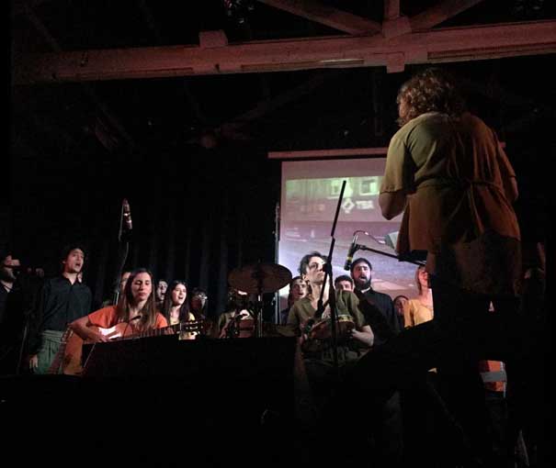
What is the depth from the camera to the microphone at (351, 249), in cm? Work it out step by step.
Opposite edges: (357, 231), (344, 269)
Real span across the view ≈ 29.4 cm
Span in pixels = √((357 - 344)² + (269 - 231)²) = 40 px
Focal length ≈ 530 px
Distance = focal length × real span / span in pixels = 530 × 29.4 / 40 = 389.6 cm
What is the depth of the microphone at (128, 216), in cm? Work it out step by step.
Opposite edges: (125, 198), (128, 230)
Real span across the view ≈ 29.8 cm
Span in pixels = √((128 - 125)² + (230 - 198)²) = 32 px
Distance = focal length × real span / span in pixels = 530 × 29.8 / 32 = 493.6 cm
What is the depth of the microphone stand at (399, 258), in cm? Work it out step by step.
Opposite edges: (347, 253), (425, 260)
Real span across the view ≈ 30.3 cm
Span in pixels = √((425 - 347)² + (260 - 253)²) = 78 px
Distance = focal length × real span / span in pixels = 530 × 30.3 / 78 = 205.9 cm
